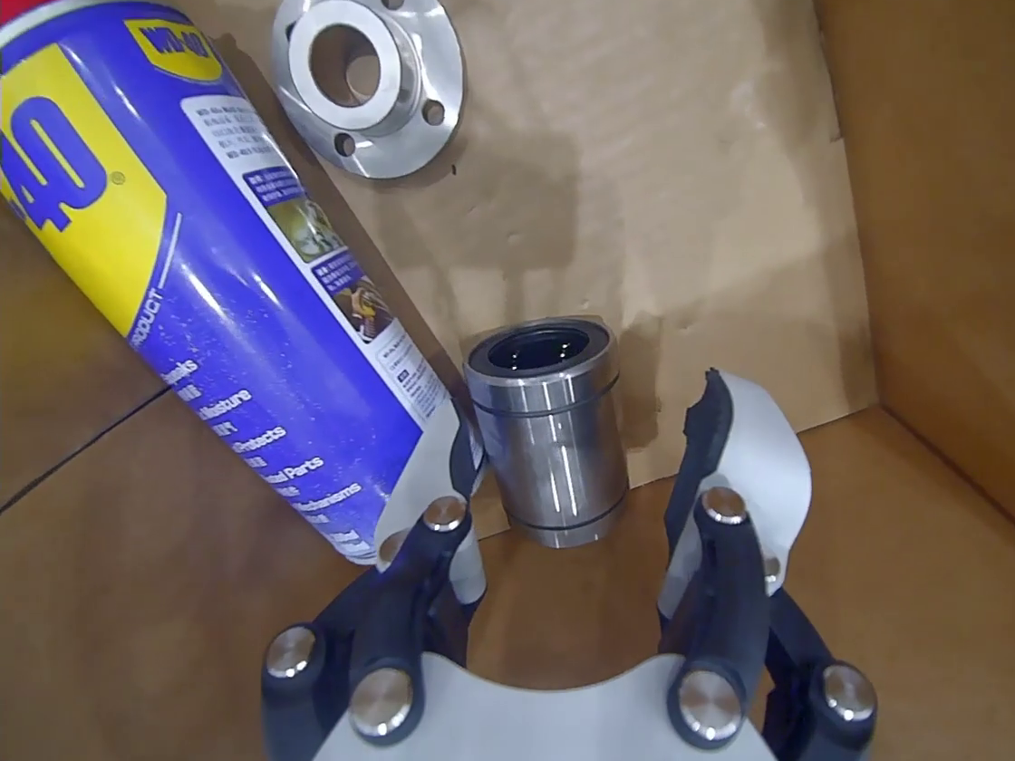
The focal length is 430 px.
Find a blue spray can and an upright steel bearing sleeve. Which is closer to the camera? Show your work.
Blue spray can: pixel (207, 306), depth ≈ 10.3 cm
Upright steel bearing sleeve: pixel (553, 449), depth ≈ 14.0 cm
Compare the depths: 10.3 < 14.0
Closer to the camera: blue spray can
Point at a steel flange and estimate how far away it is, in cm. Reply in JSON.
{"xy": [369, 88], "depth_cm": 12.7}
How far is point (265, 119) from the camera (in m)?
0.130
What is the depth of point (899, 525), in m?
0.137
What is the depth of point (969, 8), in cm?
6.7
